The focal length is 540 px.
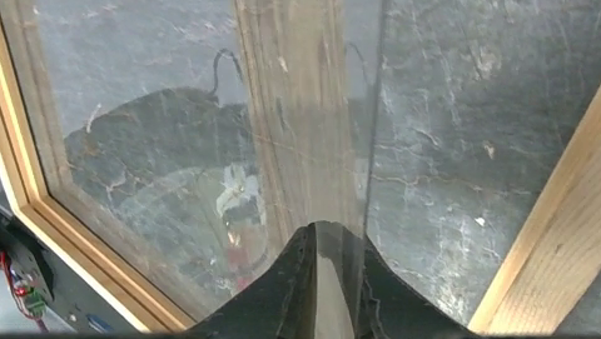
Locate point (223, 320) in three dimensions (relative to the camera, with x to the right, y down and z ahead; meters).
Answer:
(-0.012, 0.023, 0.084)

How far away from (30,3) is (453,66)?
0.761 feet

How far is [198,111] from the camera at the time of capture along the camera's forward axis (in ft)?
0.742

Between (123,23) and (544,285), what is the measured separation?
0.627 ft

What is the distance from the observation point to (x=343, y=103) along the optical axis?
171mm

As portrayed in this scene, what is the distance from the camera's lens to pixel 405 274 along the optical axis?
0.619 feet

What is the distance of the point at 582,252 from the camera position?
136mm

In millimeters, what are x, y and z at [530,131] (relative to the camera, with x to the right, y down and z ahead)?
(58, -9, 133)

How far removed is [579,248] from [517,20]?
6.1 cm

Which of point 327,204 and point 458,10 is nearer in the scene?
point 458,10

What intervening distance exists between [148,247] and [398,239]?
0.193 meters

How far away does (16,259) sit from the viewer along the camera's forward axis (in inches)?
20.93

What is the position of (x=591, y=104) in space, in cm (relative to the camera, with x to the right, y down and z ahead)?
(6.7, -1.5, 11.9)

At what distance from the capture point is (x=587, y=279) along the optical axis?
13.9cm

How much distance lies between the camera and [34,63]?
311 mm

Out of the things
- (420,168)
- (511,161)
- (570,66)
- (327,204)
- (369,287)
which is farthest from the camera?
(327,204)

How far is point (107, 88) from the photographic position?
0.269 m

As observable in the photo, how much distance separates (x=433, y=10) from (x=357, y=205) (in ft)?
0.248

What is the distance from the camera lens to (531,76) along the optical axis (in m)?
0.126

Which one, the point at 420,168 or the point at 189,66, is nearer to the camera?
the point at 420,168

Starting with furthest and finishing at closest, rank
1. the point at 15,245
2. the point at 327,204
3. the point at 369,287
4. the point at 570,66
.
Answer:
the point at 15,245
the point at 327,204
the point at 570,66
the point at 369,287

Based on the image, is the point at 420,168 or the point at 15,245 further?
the point at 15,245

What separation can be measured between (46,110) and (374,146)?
240 millimetres
